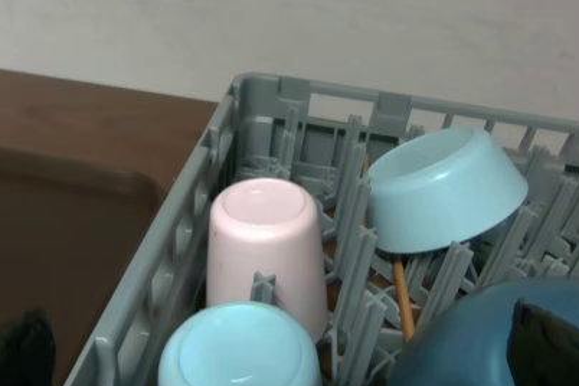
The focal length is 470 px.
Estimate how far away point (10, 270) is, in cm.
32.4
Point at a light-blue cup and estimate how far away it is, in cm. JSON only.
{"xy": [241, 385], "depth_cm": 15.5}
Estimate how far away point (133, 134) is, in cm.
52.2
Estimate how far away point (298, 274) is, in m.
0.24
